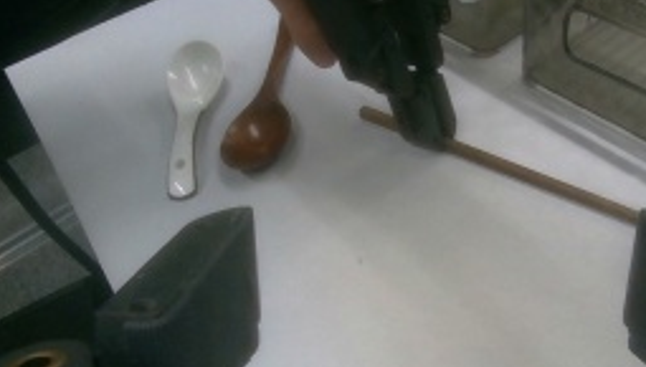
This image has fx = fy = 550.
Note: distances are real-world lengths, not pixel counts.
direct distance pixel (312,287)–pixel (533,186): 4.8 inches.
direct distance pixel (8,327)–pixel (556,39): 16.8 inches.
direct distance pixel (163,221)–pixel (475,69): 8.3 inches.
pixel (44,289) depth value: 49.4 inches.
